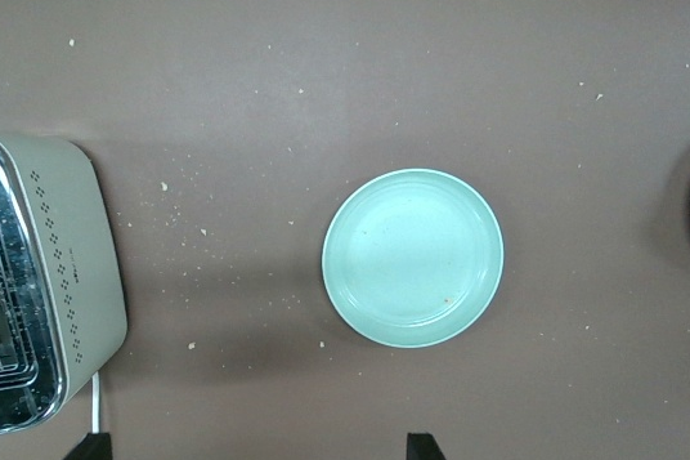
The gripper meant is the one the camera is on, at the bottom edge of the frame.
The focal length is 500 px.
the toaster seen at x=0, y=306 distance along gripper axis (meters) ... 0.254
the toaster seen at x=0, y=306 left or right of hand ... left
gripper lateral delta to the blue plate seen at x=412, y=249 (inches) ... right 5.7
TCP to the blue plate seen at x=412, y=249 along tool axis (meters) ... 0.399
